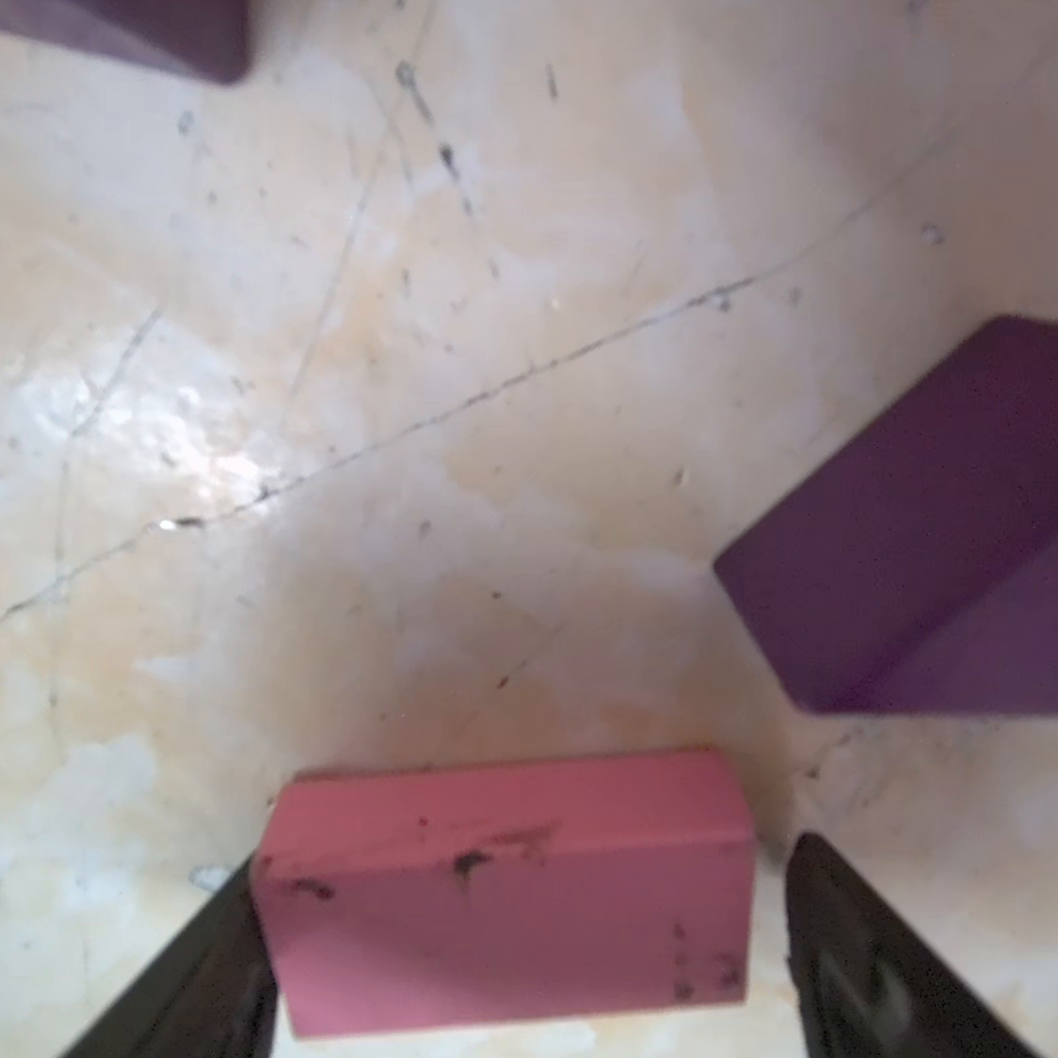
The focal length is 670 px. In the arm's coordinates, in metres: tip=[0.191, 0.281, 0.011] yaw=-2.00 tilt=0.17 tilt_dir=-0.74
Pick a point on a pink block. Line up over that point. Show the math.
Pink block: at (502, 891)
Going straight down, the gripper lands at: (524, 899)
Offset right in the picture: about -0.003 m
Offset up in the picture: about 0.015 m
Picture right, in the arm's axes = (cos(yaw), sin(yaw)) = (cos(-2.00), sin(-2.00)) = (-0.416, -0.909)
Picture up, in the arm's axes = (-sin(yaw), cos(yaw)) = (0.909, -0.416)
Move = offset right * picture right + offset up * picture up = -0.003 * (-0.416, -0.909) + 0.015 * (0.909, -0.416) = (0.015, -0.004) m
Target = tip + move = (0.191, 0.281) + (0.015, -0.004) = (0.206, 0.277) m
Length of the move = sqrt(0.015^2 + (-0.004)^2) = 0.016 m
Lined up to begin with (within 0.02 m)? 0.016 < 0.02, so yes
